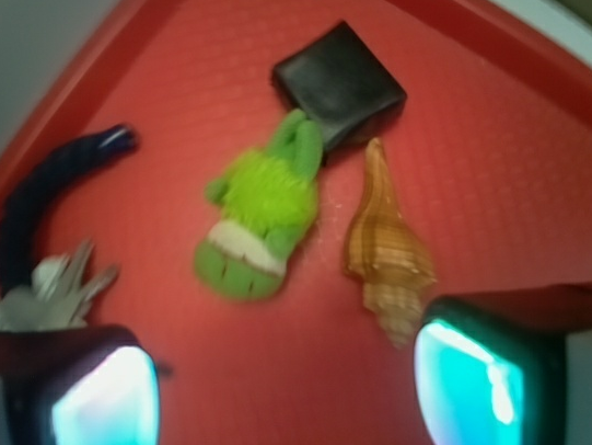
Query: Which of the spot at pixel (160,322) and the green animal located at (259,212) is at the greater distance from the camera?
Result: The spot at pixel (160,322) lies farther out.
